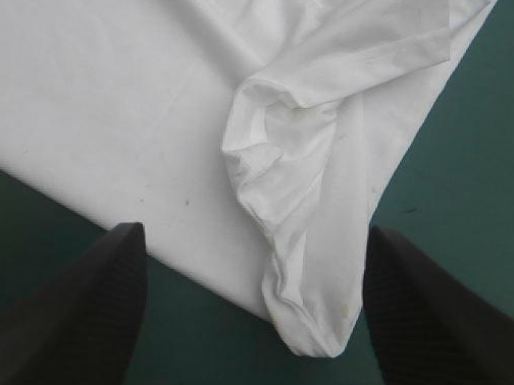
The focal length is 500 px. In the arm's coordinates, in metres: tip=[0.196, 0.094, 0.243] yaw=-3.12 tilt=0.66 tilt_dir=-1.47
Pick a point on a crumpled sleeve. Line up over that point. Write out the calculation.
Crumpled sleeve: pixel (332, 111)
Going straight down, the gripper lands at: (266, 271)
Error right in the picture ~ 0.038 m
Error up in the picture ~ 0.091 m
Picture right, in the arm's axes = (cos(yaw), sin(yaw)) = (cos(-3.12), sin(-3.12)) = (-1.000, -0.022)
Picture up, in the arm's axes = (-sin(yaw), cos(yaw)) = (0.022, -1.000)
Move = error right * picture right + error up * picture up = 0.038 * (-1.000, -0.022) + 0.091 * (0.022, -1.000) = (-0.036, -0.092) m
New position = tip + move = (0.196, 0.094) + (-0.036, -0.092) = (0.160, 0.002) m
Length of the move = sqrt((-0.036)**2 + (-0.092)**2) = 0.099 m
Lined up already (within 0.02 m)? 0.099 >= 0.02, so no
